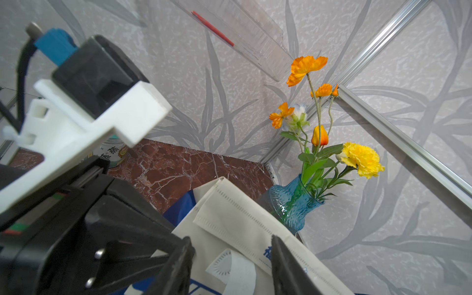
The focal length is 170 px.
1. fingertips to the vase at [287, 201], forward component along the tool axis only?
26.2 cm.
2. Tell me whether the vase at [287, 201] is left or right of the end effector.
Right.
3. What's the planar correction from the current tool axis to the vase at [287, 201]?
Right 14.3 cm and down 21.3 cm.
